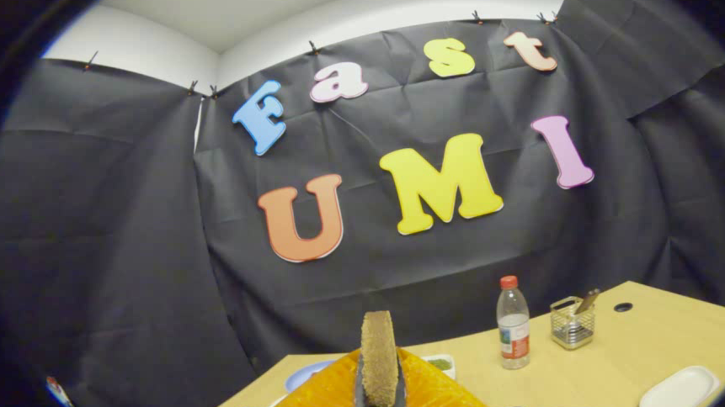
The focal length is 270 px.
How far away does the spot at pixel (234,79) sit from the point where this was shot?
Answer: ~122.7 centimetres
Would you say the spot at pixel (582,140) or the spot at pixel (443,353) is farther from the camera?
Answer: the spot at pixel (582,140)
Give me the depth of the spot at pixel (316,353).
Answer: ~80.5 centimetres
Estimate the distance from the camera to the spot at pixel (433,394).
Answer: ~7.8 centimetres
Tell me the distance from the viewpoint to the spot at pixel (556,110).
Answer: ~78.4 centimetres
